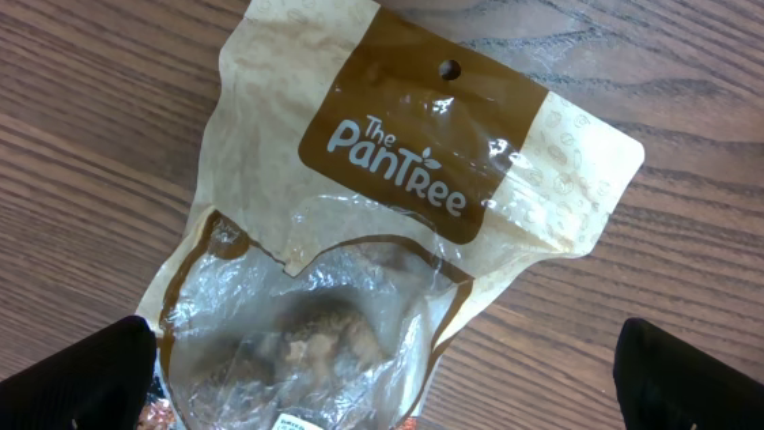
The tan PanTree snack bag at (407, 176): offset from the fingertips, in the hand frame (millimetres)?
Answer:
right 11 / up 8 / forward 69
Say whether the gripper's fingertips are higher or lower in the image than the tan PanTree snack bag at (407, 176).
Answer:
lower
